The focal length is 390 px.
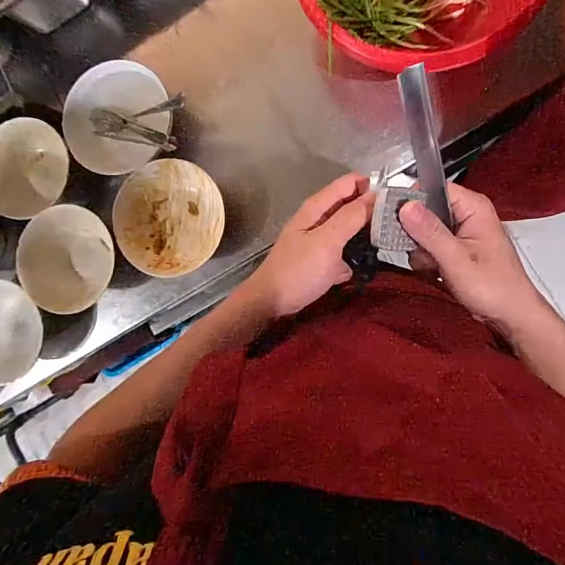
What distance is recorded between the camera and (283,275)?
0.949 feet

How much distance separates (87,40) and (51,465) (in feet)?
2.30

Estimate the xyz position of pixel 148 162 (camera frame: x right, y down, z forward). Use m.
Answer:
(-0.199, -0.182, 0.589)

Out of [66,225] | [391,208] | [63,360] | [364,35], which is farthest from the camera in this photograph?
[63,360]

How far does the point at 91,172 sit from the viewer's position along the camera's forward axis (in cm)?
61.6

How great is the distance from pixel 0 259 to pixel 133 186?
10.65 inches

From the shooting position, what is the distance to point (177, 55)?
1.967ft

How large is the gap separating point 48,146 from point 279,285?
59.4 centimetres

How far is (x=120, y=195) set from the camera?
0.60m

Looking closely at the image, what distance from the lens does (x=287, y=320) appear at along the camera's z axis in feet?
1.02

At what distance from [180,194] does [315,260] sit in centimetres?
39.2

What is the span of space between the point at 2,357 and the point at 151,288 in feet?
0.98

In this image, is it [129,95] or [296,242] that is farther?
[129,95]

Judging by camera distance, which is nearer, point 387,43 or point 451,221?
point 451,221

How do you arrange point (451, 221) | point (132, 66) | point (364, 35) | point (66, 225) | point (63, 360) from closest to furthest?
point (451, 221) < point (364, 35) < point (132, 66) < point (66, 225) < point (63, 360)

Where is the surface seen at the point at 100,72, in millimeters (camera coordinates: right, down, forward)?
(-268, -313, 573)

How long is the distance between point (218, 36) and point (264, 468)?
1.984 ft

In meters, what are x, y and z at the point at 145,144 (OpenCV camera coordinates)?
(-0.204, -0.209, 0.588)

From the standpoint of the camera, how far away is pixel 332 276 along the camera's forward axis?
0.29 meters

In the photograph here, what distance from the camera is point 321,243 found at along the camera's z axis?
280mm

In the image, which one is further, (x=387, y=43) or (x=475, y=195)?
(x=387, y=43)

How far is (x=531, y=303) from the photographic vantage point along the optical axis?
0.924ft

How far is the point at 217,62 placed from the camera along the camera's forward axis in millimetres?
585
